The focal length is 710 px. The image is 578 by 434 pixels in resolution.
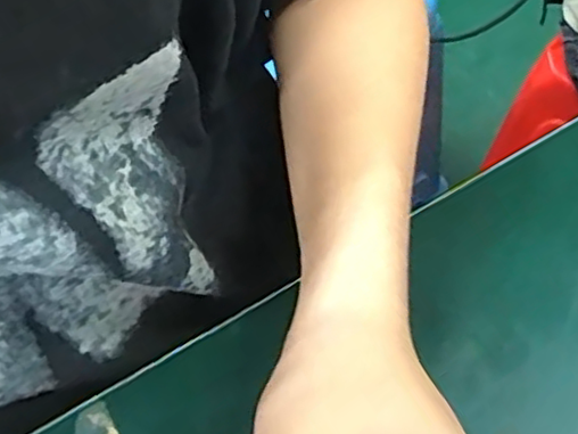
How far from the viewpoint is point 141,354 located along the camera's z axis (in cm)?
35.8

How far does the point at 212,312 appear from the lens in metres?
0.39

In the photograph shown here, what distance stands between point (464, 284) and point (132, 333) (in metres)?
0.16

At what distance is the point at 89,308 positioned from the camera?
330 millimetres

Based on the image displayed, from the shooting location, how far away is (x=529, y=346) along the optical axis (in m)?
0.32

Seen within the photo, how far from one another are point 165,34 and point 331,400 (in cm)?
14.2

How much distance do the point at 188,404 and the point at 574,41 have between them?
0.62m

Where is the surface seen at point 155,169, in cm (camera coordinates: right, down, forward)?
(-5.5, -2.0, 30.8)

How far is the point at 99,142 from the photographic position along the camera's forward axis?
287mm

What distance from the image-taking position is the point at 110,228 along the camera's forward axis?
278mm

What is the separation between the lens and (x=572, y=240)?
13.58 inches

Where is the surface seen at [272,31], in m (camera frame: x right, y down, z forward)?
(-0.007, -0.096, 0.365)

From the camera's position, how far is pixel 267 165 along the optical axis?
0.43 meters

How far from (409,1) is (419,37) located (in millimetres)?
18

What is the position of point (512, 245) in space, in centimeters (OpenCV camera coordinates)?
(11.3, 1.4, 34.6)

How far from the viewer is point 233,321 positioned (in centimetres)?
33.3

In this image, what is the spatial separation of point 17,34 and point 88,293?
5.50 inches

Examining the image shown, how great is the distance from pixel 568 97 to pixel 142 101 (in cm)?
65.8
